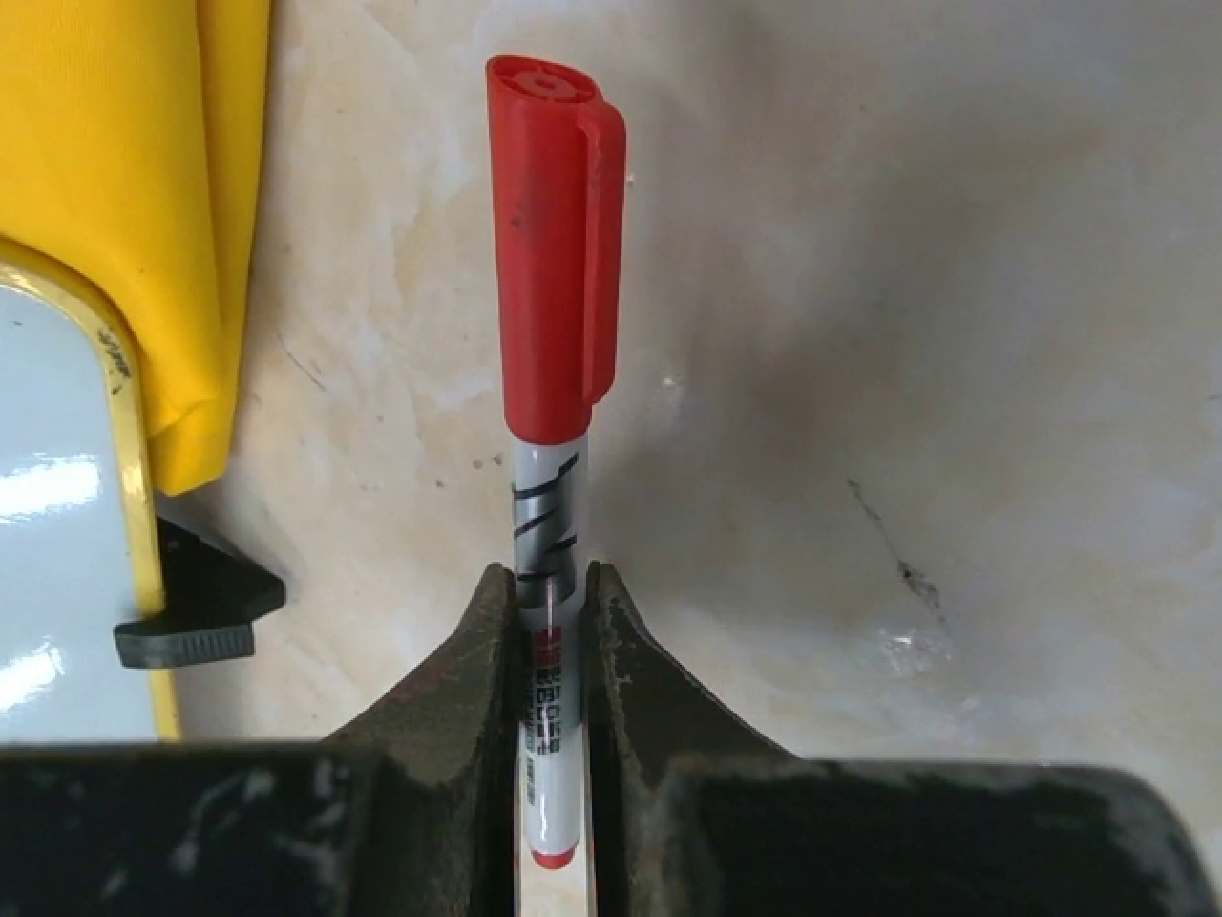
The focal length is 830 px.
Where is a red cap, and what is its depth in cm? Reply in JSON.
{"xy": [552, 119], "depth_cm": 8.2}
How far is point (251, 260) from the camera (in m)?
0.17
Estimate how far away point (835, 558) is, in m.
0.12
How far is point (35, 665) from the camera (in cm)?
19.8
